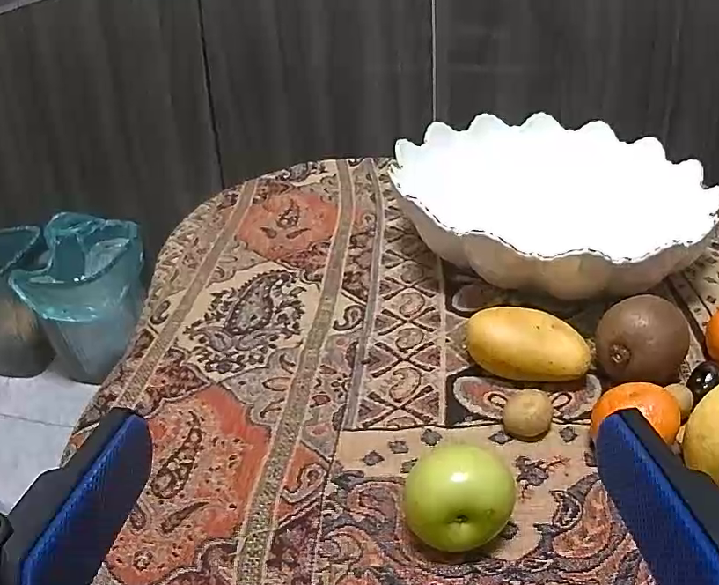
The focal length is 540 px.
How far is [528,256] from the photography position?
0.323 meters

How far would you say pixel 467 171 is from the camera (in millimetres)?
512

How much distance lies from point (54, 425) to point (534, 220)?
0.960 m

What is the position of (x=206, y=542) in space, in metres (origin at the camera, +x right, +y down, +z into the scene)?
(-0.071, 0.116, 0.225)

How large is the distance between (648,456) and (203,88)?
3.125 feet

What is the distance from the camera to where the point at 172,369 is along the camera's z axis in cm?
32.7

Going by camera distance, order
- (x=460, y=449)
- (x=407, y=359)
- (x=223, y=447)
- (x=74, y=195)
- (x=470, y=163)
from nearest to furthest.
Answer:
(x=460, y=449) < (x=223, y=447) < (x=407, y=359) < (x=470, y=163) < (x=74, y=195)

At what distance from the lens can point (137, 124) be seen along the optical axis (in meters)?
0.932

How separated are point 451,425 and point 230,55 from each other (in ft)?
2.600

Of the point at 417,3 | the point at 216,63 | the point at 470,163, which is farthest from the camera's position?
the point at 216,63

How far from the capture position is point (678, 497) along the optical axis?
2.91 inches

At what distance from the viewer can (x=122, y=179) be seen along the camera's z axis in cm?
99.8

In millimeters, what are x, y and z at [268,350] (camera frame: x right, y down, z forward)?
(-58, 37, 341)

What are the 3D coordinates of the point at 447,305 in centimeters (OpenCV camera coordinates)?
(6.2, 0.9, 37.9)

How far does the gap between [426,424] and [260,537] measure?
10.7 cm

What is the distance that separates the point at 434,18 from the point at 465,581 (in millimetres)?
824

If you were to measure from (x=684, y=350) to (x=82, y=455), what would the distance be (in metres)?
0.309

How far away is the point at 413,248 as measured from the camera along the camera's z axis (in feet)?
1.456

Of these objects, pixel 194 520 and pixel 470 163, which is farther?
pixel 470 163

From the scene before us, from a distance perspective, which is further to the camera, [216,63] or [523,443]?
[216,63]

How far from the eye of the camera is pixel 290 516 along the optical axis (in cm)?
24.0

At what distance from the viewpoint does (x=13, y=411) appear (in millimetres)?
961

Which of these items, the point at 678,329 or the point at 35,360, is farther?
the point at 35,360
